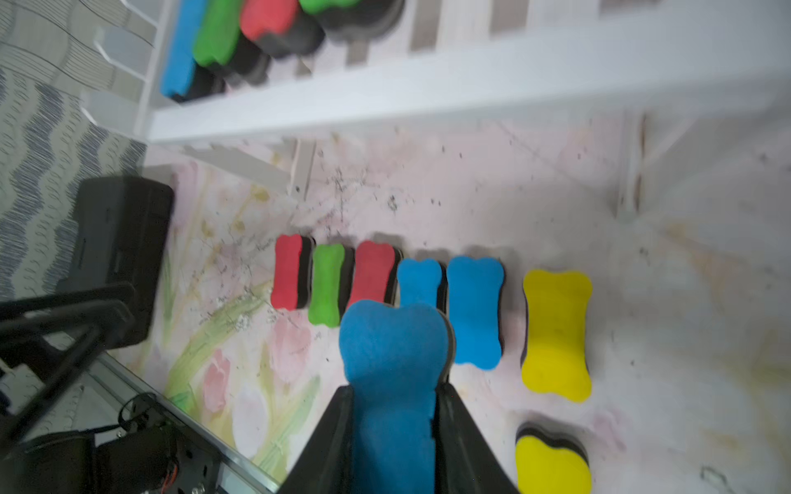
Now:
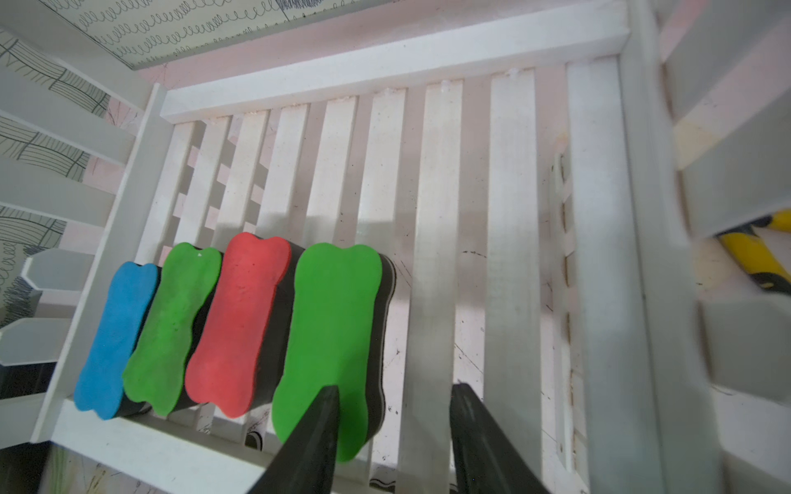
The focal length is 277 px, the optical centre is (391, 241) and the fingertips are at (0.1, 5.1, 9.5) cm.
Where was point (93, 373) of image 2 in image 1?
[172, 65]
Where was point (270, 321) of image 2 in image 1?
out of view
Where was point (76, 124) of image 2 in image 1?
out of view
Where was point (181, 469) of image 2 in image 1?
[240, 110]
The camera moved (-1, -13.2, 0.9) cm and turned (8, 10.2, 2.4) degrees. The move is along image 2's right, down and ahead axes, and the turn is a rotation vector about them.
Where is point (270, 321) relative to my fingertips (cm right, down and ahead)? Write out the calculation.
Match in image 1: out of view, so can't triangulate
Estimated depth ≈ 11.6 cm
Right of the camera ≈ -5.1 cm
Down from the camera ≈ 3.1 cm
Offset = (right, down, depth) − fingertips = (-5.1, 3.1, 11.6) − (0.1, 5.1, 9.5) = (-5.2, -2.0, 2.1) cm
Would closing now pinch that exact spot? no
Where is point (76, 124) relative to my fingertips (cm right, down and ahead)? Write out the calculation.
Match in image 1: out of view, so can't triangulate
Estimated depth ≈ 15.9 cm
Right of the camera ≈ -18.2 cm
Down from the camera ≈ -6.3 cm
Offset = (right, down, depth) − fingertips = (-18.2, -6.3, 15.9) − (0.1, 5.1, 9.5) = (-18.3, -11.4, 6.4) cm
Would closing now pinch that exact spot? no
